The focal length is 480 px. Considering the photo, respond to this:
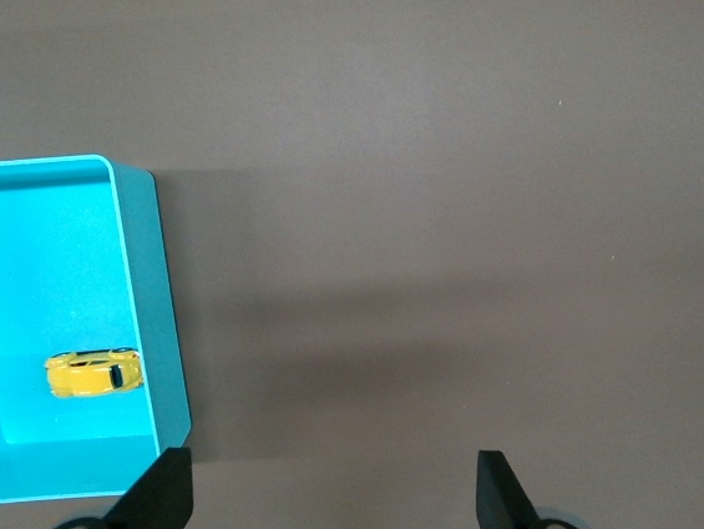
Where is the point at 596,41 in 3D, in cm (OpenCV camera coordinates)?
(24.4, -22.3, 47.7)

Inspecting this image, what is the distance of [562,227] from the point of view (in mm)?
511

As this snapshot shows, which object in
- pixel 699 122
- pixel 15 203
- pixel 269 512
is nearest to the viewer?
pixel 699 122

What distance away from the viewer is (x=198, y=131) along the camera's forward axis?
0.505m

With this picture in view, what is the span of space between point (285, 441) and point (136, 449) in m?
0.167

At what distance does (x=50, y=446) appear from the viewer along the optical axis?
56.3cm

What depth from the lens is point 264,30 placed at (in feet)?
1.591

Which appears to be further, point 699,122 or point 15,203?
point 15,203

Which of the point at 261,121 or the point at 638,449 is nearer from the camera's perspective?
the point at 261,121

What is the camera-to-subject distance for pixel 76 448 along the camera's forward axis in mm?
554

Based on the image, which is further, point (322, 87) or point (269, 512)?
point (269, 512)

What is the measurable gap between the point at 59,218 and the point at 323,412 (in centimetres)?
35.8

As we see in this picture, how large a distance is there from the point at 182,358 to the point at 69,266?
158 millimetres

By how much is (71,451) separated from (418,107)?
1.772 feet

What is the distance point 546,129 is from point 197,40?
0.364 meters

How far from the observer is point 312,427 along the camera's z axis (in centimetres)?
56.2

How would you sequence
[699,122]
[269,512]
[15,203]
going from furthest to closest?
[269,512] → [15,203] → [699,122]

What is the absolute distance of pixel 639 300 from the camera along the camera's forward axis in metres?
0.523

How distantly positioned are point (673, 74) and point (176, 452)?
1.851 ft

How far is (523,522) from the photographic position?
0.110 metres

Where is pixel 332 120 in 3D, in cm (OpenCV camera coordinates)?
(-2.0, -14.7, 49.9)

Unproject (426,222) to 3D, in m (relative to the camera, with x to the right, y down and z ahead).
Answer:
(0.080, -0.044, 0.515)

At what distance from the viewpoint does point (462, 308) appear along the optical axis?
1.741ft
